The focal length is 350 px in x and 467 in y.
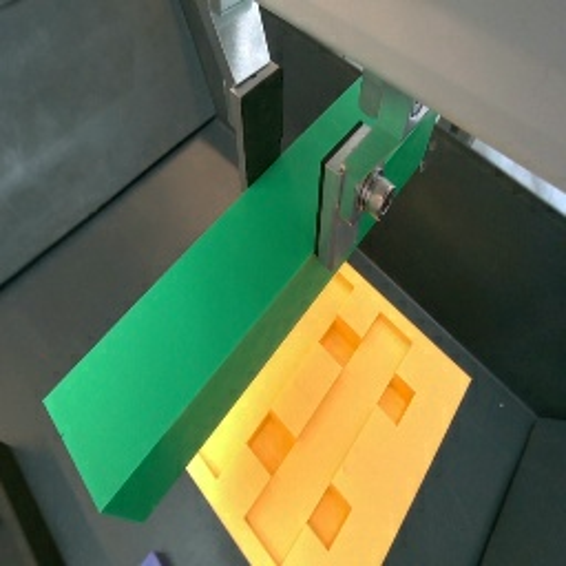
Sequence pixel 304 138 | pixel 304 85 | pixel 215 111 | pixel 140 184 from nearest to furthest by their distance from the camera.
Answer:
pixel 304 138 < pixel 304 85 < pixel 140 184 < pixel 215 111

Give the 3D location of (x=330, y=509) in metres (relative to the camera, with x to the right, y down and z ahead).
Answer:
(0.049, 0.155, 0.312)

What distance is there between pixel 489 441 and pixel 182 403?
0.376 m

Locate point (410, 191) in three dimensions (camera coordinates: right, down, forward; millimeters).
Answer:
(139, -71, 358)

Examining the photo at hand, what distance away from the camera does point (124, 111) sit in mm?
489

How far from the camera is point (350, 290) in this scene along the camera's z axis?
0.386m

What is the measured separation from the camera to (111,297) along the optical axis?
1.399ft

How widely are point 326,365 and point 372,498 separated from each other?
96 mm

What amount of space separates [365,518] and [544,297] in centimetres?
21.9

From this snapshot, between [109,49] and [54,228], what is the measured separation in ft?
0.655

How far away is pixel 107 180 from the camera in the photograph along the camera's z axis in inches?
18.98

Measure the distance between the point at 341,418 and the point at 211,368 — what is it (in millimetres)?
239

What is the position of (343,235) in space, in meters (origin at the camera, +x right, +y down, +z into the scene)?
(0.025, -0.013, 0.127)

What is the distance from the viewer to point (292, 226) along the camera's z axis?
142 mm

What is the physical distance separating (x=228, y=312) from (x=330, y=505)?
0.245m

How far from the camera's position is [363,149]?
0.361 feet

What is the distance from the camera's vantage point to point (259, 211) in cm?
14.5

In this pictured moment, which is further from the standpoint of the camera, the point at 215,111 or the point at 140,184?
the point at 215,111

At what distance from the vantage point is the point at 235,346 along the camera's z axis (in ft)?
0.399

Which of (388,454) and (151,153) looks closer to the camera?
(388,454)

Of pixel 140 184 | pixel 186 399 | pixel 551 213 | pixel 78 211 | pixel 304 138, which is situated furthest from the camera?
pixel 140 184

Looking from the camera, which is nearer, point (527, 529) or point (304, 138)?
point (304, 138)

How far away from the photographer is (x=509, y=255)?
0.314 metres
